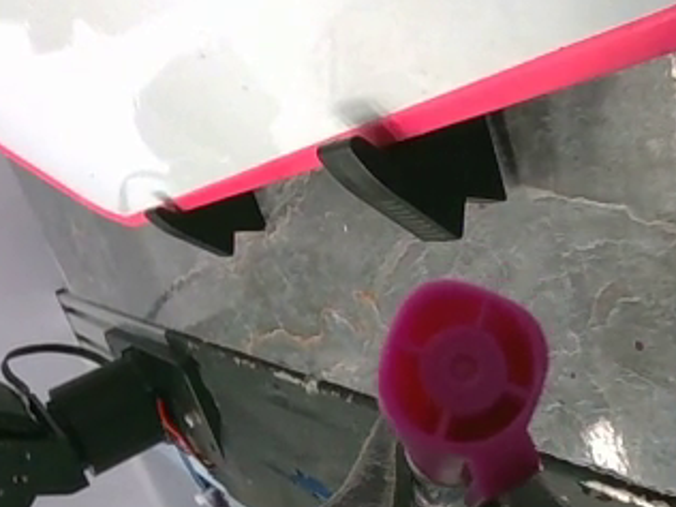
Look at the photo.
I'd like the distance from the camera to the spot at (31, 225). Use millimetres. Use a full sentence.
The spot at (31, 225) lies at roughly 831mm from the camera.
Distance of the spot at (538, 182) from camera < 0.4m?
yes
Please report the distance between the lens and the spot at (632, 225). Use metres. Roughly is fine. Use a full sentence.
From the lens, the spot at (632, 225) is about 0.15m away.
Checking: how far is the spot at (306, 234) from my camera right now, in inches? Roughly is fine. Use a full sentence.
The distance between the lens and the spot at (306, 234) is 11in.
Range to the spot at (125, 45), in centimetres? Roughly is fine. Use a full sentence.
The spot at (125, 45) appears at a camera distance of 19cm.
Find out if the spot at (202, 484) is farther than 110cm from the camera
no
